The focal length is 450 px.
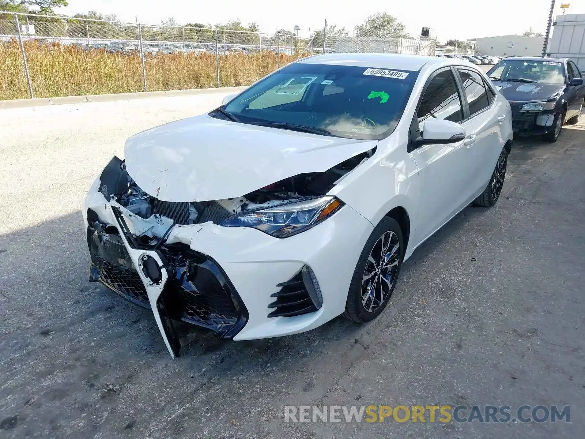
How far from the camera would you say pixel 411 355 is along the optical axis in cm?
281

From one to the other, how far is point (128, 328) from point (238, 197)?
3.93 feet

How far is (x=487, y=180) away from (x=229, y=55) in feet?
49.0

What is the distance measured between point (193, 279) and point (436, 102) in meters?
2.48

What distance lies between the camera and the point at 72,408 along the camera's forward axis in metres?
2.32

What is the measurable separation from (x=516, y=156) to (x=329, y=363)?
702 centimetres

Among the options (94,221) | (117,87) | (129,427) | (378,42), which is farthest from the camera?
(378,42)

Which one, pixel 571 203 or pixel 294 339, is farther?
pixel 571 203

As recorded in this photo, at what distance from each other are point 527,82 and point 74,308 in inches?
389

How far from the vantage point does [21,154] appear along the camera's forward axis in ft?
23.6

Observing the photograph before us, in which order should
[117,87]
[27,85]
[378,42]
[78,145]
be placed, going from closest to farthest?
[78,145]
[27,85]
[117,87]
[378,42]

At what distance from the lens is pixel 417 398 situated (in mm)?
2473

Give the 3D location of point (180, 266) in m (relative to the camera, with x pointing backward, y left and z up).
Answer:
(-2.41, 0.60, -0.25)

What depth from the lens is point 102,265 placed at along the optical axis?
9.41 ft

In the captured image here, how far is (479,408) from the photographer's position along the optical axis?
7.91 feet

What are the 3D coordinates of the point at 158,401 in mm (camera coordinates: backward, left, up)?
(-2385, 707, -957)

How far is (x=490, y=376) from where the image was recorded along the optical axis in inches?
104

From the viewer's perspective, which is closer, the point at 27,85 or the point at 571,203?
the point at 571,203

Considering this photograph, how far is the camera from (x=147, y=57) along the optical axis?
15117mm

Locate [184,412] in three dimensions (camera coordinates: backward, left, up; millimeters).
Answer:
(-2324, 556, -987)

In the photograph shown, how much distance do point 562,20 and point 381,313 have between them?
16189 millimetres

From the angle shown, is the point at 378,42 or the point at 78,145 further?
the point at 378,42

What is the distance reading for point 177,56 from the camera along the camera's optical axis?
16.0 m
